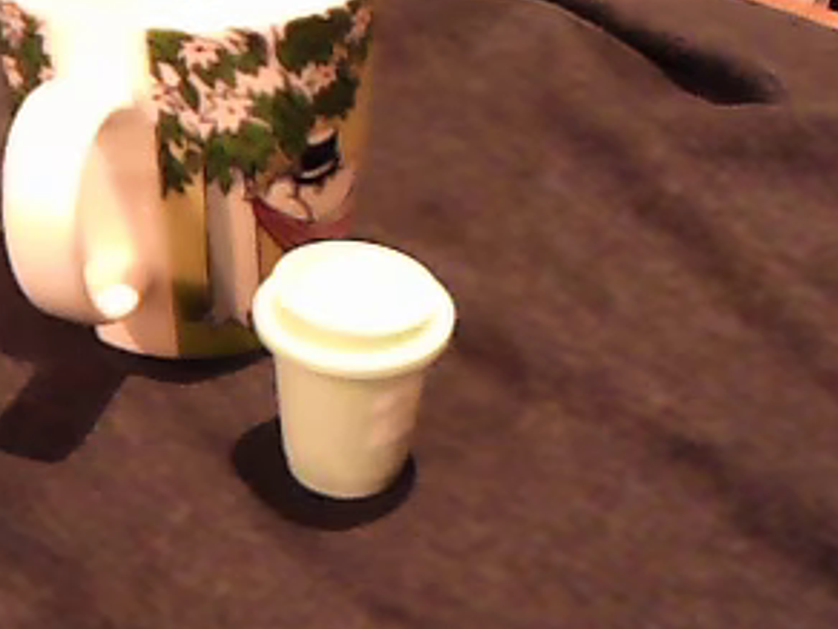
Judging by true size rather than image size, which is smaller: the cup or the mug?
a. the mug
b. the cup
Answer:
b
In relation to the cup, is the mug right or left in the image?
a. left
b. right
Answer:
a
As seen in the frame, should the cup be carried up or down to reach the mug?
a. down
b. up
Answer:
b
